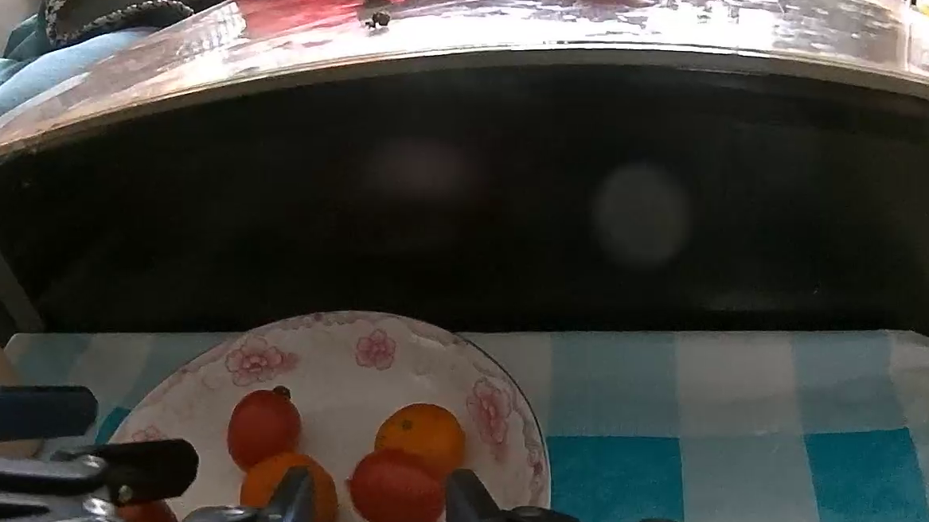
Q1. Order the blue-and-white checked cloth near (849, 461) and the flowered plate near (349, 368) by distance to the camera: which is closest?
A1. The blue-and-white checked cloth.

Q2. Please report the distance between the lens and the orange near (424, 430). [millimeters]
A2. Roughly 210 mm.

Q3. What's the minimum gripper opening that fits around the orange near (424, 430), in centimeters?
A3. Roughly 2.0 cm.

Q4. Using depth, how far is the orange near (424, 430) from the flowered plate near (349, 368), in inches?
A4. Roughly 2.5 in.

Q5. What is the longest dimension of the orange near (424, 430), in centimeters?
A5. Roughly 3.1 cm.

